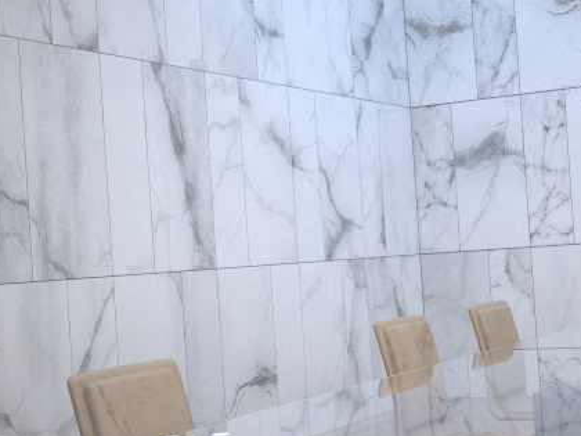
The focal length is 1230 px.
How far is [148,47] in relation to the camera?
7.39 meters

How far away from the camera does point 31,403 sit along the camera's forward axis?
635 centimetres

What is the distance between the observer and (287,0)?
8795 millimetres

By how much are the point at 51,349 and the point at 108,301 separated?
0.52m

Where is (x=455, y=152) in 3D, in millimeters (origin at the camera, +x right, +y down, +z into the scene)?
(1383, -545, 10197)

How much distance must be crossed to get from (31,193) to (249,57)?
92.1 inches

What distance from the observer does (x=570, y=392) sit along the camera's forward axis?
3.51m

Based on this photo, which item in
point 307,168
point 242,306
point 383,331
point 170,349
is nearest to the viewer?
point 383,331

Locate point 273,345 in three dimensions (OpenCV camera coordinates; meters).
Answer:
(-0.11, 0.86, 8.31)

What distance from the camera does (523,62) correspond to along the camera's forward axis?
9.88 metres

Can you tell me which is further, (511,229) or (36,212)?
(511,229)

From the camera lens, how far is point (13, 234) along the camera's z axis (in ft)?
20.8

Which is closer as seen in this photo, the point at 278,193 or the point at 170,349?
the point at 170,349

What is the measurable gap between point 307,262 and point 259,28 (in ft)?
5.52

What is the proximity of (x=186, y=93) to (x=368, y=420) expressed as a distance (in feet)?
15.3

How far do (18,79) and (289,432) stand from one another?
3.79m

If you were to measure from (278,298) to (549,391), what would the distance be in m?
4.90

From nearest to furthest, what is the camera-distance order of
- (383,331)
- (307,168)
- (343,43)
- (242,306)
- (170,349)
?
(383,331), (170,349), (242,306), (307,168), (343,43)

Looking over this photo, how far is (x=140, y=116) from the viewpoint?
727 centimetres

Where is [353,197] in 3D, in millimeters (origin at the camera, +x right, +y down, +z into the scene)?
(486, -159, 9431)

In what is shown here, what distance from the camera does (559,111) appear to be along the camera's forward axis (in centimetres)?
973

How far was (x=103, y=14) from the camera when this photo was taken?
7.06m

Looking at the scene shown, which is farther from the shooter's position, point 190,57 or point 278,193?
point 278,193
